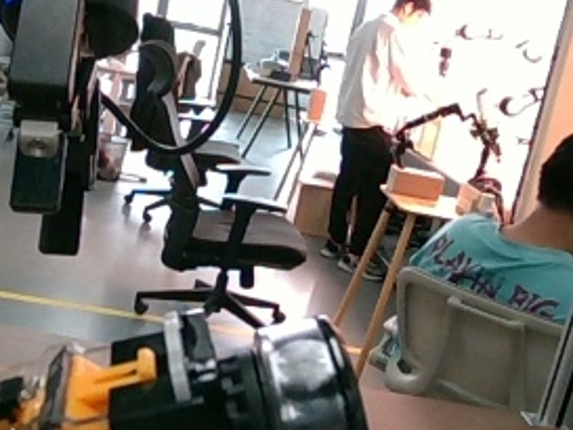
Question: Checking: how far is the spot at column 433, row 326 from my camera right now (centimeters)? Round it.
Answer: 177 cm

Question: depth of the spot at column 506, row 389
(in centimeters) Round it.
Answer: 169 cm

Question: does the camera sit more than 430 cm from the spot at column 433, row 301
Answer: No

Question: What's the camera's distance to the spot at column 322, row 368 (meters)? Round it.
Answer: 0.15 m

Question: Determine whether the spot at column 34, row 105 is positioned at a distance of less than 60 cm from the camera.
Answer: Yes

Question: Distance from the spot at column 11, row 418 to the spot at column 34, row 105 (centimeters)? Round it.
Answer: 29 cm

